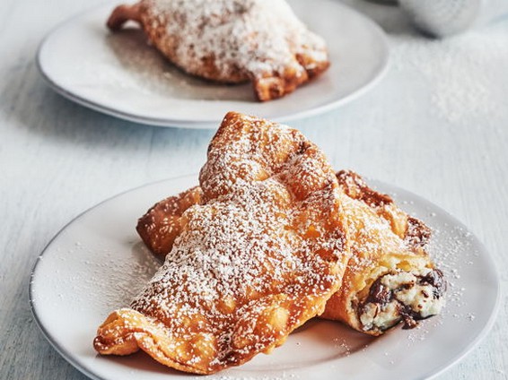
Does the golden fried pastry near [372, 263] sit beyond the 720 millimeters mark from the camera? No.
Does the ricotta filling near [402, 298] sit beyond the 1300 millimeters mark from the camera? No.
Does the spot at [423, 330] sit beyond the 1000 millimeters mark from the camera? No.
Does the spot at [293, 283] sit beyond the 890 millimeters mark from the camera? No.
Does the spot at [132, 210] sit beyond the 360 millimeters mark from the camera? Yes.
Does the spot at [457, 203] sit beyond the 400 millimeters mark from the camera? Yes.
